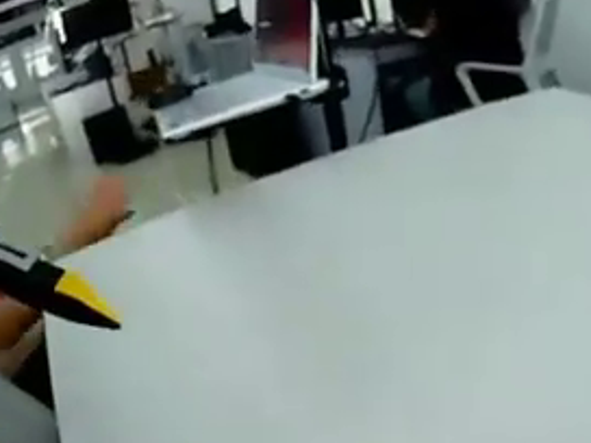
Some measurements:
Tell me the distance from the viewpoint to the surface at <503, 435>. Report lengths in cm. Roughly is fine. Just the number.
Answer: 24
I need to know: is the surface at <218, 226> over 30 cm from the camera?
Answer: yes
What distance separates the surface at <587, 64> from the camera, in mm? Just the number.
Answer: 1684
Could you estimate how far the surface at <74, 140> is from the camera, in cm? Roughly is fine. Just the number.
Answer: 338
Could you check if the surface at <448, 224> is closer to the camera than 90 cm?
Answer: yes
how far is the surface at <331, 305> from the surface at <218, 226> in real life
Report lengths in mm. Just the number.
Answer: 223
